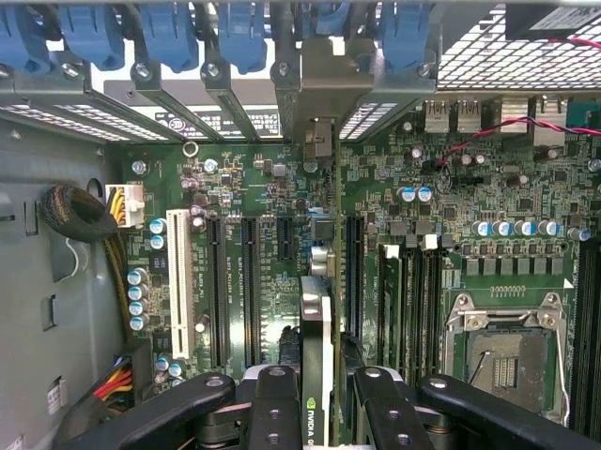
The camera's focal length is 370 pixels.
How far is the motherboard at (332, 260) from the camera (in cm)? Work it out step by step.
Actual size ≈ 27.5 cm
Opposite edges: (128, 245), (577, 280)
Size in pixels = √((577 − 128)² + (280 − 245)²) = 450 px
Depth = focal length × actual size / size in pixels = 370 × 27.5 / 450 = 22.6 cm
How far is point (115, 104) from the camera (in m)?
0.127
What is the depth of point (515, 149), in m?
0.215
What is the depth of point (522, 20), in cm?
8.3
